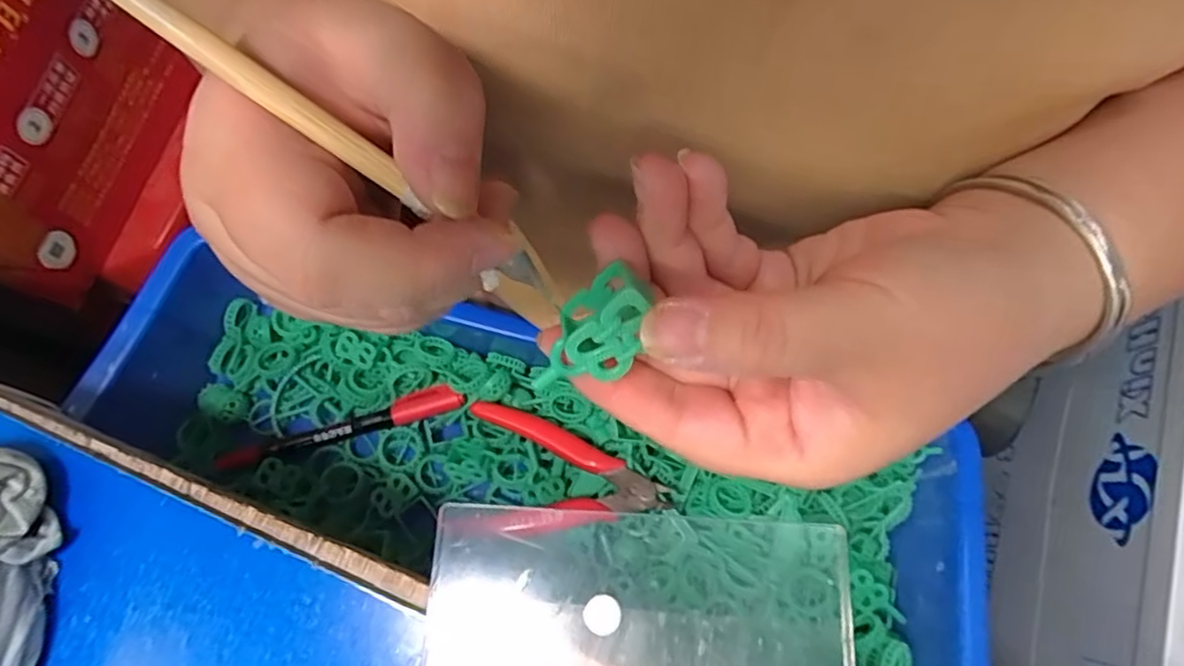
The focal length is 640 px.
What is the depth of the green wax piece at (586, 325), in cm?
16.0
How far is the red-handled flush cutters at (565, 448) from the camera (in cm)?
34.4
